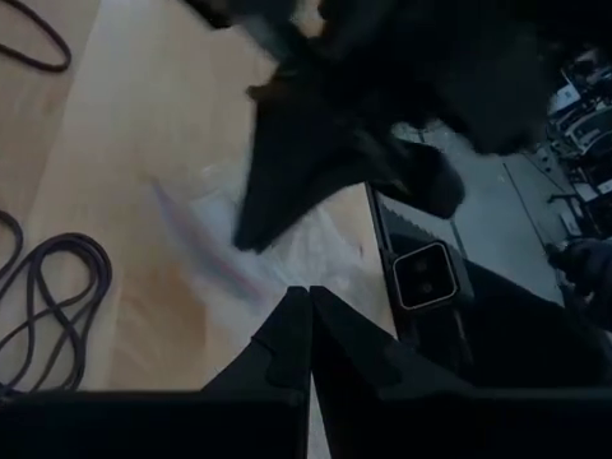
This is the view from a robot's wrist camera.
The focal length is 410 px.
Q1. closer one? the surface at (608, 137) / the surface at (33, 158)
A1. the surface at (33, 158)

Q2. closer one? the surface at (283, 153) / the surface at (330, 281)
A2. the surface at (283, 153)

Q3. closer one? the surface at (449, 115) / the surface at (258, 378)
A3. the surface at (258, 378)

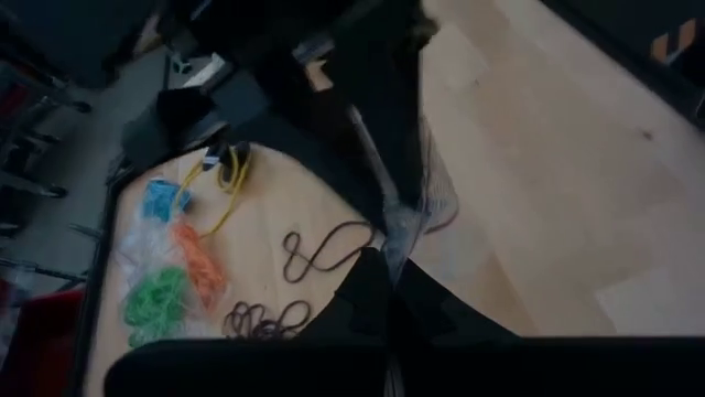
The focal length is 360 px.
Q4. closer one? the surface at (348, 182) / the surface at (83, 129)
A4. the surface at (348, 182)

Q5. closer one? the surface at (44, 190) / the surface at (519, 191)
A5. the surface at (519, 191)

Q6. closer one? the surface at (605, 329) / the surface at (419, 17)
A6. the surface at (419, 17)

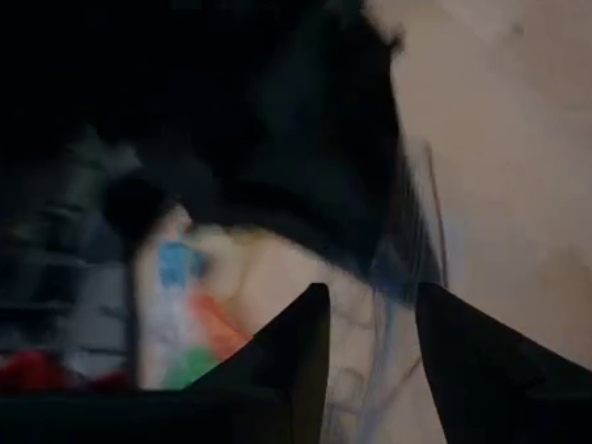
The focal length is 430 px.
Q7. closer one? the surface at (435, 207) / the surface at (248, 222)
A7. the surface at (248, 222)

Q8. closer one? the surface at (500, 132) / the surface at (342, 140)
A8. the surface at (342, 140)

